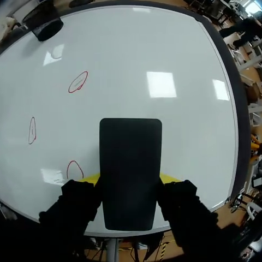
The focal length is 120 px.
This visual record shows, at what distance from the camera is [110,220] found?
3.20 inches

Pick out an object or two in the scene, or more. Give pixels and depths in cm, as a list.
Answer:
- whiteboard (163,54): 17.9 cm
- eraser (129,170): 8.4 cm

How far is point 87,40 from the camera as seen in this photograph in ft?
0.55

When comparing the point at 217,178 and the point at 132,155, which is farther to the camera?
the point at 217,178

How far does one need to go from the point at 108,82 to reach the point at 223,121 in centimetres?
24.4

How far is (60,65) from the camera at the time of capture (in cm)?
16.4

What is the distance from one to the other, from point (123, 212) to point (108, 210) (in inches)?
0.49

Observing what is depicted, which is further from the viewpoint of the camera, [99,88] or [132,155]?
[99,88]

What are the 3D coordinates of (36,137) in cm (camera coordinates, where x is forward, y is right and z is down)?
(16.0, -17.4, 1.3)

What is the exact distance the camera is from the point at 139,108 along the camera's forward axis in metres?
0.17

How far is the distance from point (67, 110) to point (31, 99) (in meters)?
0.10

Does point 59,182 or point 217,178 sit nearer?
point 59,182

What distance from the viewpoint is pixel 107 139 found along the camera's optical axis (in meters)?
0.08

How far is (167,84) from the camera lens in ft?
0.58

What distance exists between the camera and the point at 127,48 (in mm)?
174

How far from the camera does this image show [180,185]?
0.07m

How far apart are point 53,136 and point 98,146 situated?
0.08 meters

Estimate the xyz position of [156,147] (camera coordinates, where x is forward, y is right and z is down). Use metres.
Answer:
(0.085, 0.019, 0.013)
